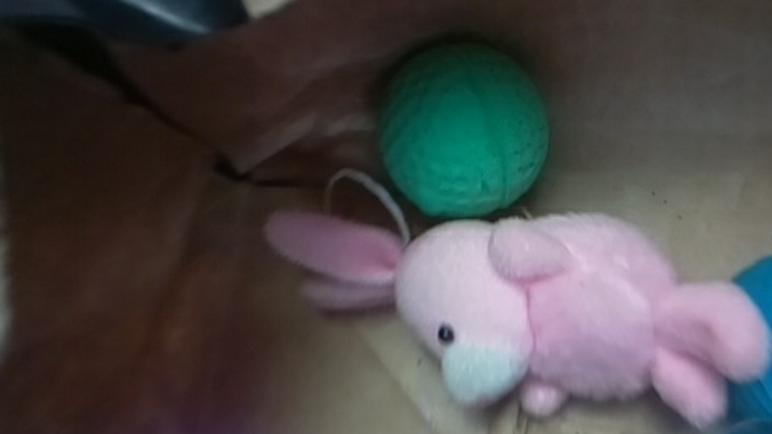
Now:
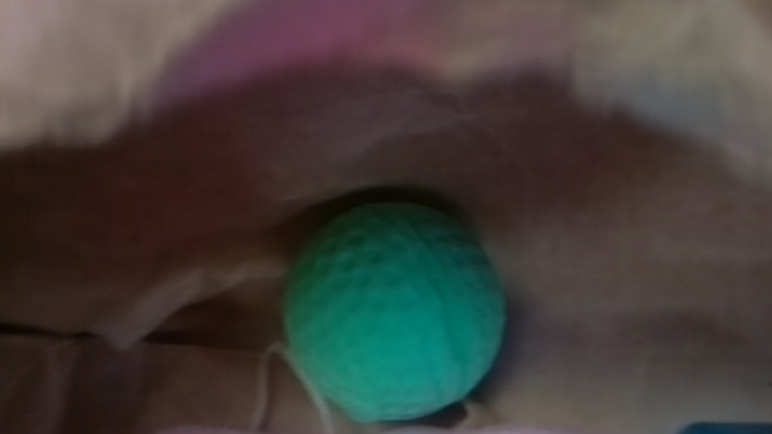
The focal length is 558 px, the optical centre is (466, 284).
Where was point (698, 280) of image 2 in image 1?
[717, 134]
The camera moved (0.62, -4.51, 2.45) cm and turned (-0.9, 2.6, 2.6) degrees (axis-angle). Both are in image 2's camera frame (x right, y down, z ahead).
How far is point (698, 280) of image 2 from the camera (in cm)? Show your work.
In image 1: (717, 134)
Lens distortion: small
With the camera's turn undone = (717, 134) rotated by (0.9, -2.6, -2.6) degrees = (681, 117)
Disparity in y = 117 − 280 = -163 px
Pixels from centre = 117 − 284 = -167 px
Depth = (focal length × move down − pixels from centre × move ahead) / disparity = (558 × (-4.51) − (-167) × 2.45) / (-163) = (-2516.58 − (-409.15)) / (-163) = -2107.43 / (-163) = 12.9 cm
